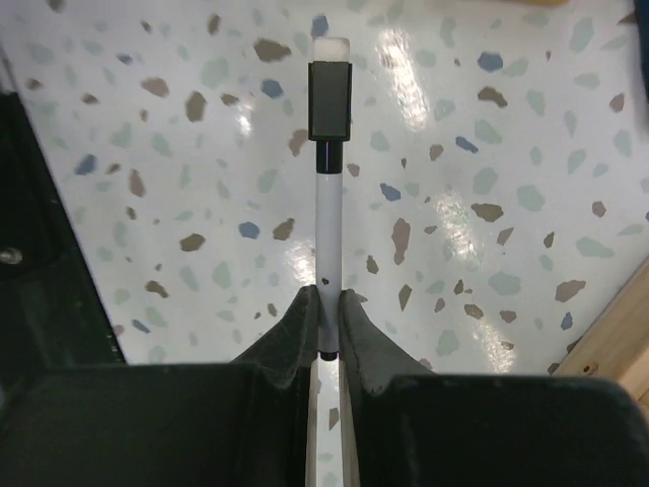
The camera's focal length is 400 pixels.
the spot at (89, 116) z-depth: 298mm
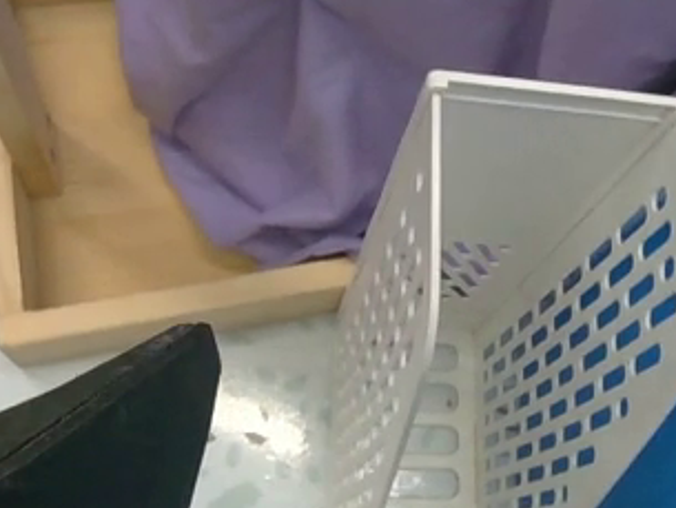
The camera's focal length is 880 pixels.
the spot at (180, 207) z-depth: 520mm
